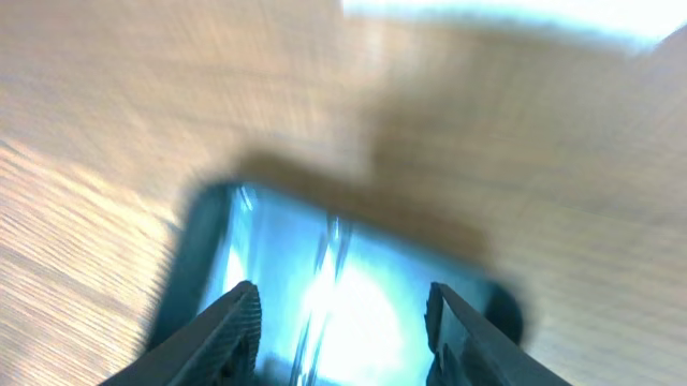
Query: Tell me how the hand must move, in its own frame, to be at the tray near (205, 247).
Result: left: 8.8cm, down: 5.9cm and forward: 10.4cm
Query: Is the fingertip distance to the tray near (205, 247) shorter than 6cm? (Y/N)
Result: N
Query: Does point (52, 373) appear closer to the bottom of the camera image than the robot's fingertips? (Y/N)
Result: Y
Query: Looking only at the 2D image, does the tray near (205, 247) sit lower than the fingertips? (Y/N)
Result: N
